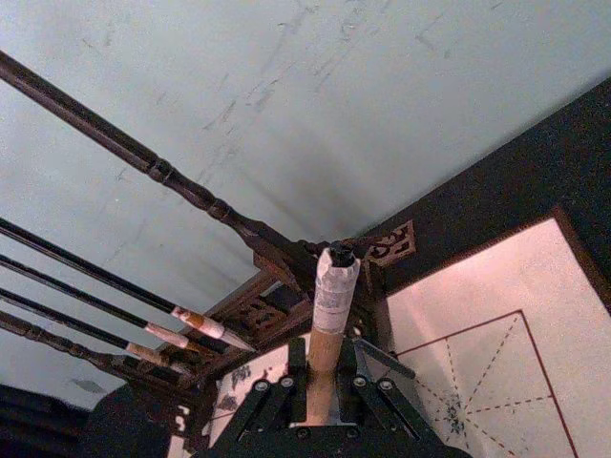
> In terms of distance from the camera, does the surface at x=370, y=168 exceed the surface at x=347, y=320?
yes
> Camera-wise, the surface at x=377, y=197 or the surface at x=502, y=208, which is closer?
the surface at x=502, y=208
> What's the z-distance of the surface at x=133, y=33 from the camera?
27.0 centimetres
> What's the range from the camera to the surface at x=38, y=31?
27.3 centimetres
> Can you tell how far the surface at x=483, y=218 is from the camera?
28.3 centimetres
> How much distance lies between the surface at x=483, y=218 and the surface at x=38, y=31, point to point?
35.8 centimetres
